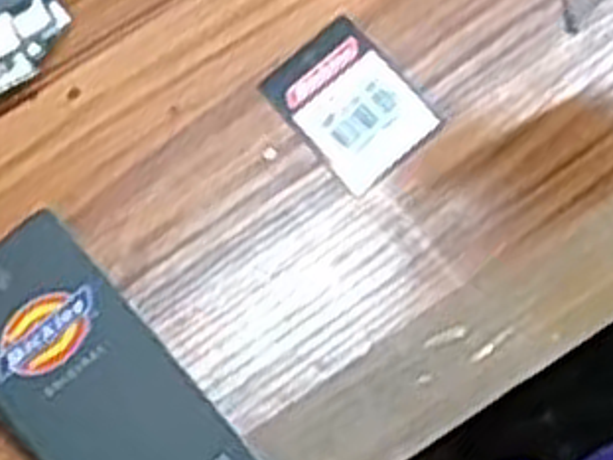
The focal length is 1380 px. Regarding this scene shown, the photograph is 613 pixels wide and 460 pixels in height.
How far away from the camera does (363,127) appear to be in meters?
0.44

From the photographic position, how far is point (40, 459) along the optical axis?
16.01 inches

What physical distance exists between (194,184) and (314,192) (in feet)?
0.12

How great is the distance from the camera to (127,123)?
0.44m

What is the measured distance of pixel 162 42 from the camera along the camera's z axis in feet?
1.47

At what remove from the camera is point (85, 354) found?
16.13 inches

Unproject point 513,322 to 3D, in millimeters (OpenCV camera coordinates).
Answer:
(64, 29, 430)

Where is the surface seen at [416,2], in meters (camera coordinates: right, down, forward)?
(0.036, -0.074, 0.453)

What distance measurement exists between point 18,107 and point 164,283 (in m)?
0.07

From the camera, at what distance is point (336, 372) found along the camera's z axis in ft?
1.39

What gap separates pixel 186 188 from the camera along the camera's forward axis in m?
0.44

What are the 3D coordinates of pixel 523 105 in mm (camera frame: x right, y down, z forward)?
(70, -40, 447)

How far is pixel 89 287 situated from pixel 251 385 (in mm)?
57

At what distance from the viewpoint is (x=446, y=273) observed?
0.43 m

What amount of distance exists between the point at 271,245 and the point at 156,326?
1.72 inches

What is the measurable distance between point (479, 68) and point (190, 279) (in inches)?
4.57

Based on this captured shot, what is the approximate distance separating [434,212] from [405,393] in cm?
5.8

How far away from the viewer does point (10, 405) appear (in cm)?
40.9
